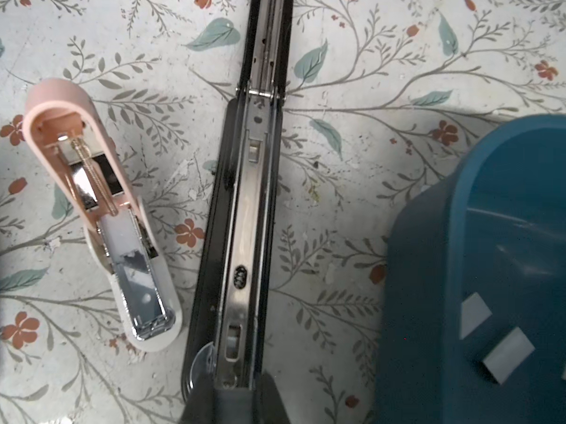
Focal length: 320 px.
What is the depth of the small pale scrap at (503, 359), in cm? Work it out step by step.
Real span ~ 2.6 cm
Edges: (491, 373), (525, 336)
Apparent span = sqrt((525 - 491)**2 + (373 - 336)**2) = 50 px
Distance from the camera = focal length * real span / apparent span = 320 * 2.6 / 50 = 16.6 cm
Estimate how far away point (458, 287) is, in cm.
10.4
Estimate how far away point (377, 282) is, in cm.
16.9
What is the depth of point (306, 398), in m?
0.15
